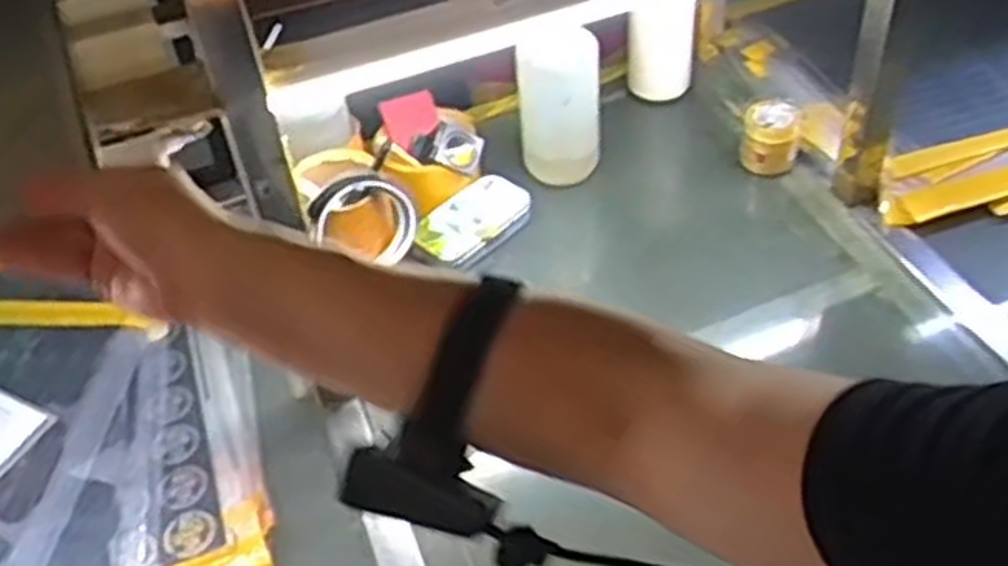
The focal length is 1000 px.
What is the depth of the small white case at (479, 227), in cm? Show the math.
Endpoints: (424, 260), (521, 187)
Real size ≈ 11.1 cm
Size in pixels = √((521 - 424)² + (260 - 187)²) = 121 px
Depth = focal length × real size / size in pixels = 1000 × 11.1 / 121 = 91.7 cm
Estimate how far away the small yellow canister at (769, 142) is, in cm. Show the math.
Endpoints: (769, 99), (769, 176)
Real size ≈ 7.3 cm
Size in pixels = 176 - 99 = 77 px
Depth = focal length × real size / size in pixels = 1000 × 7.3 / 77 = 94.8 cm
